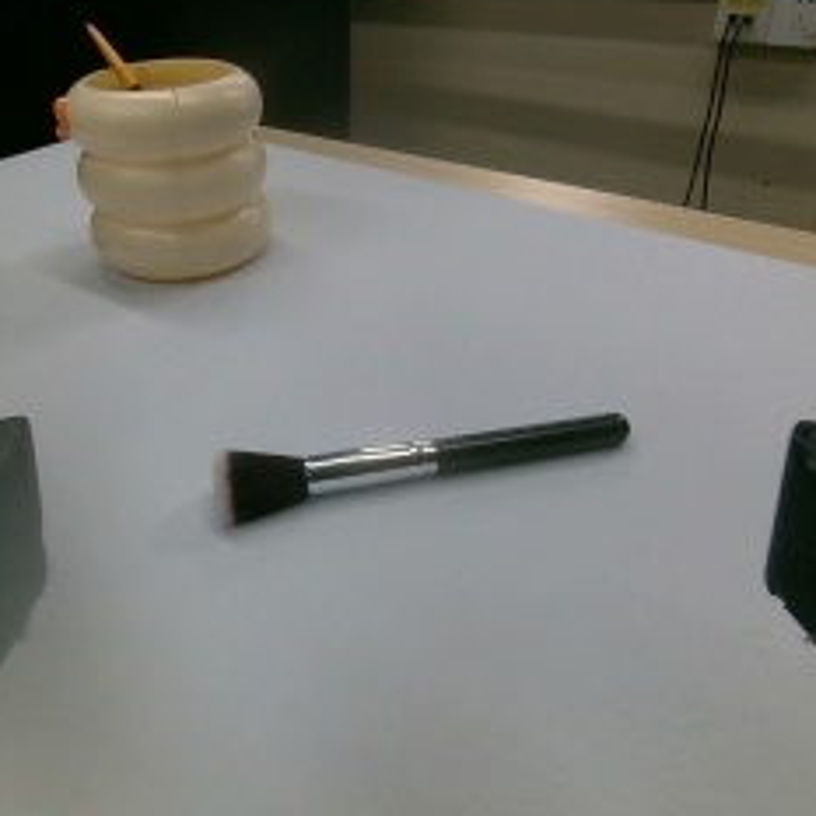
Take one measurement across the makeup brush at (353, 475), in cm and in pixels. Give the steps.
True size ≈ 12.4 cm
Edges: (223, 489), (572, 453)
Size in the image = √((572 - 223)² + (489 - 453)²) = 351 px
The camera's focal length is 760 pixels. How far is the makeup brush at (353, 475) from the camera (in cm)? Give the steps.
Depth = focal length × true size / size in the image = 760 × 12.4 / 351 = 26.8 cm
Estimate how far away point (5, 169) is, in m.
0.61
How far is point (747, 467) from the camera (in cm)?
26.3
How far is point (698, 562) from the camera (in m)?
0.23
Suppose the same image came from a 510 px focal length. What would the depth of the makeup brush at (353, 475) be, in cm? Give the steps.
Depth = focal length × true size / size in the image = 510 × 12.4 / 351 = 18.0 cm
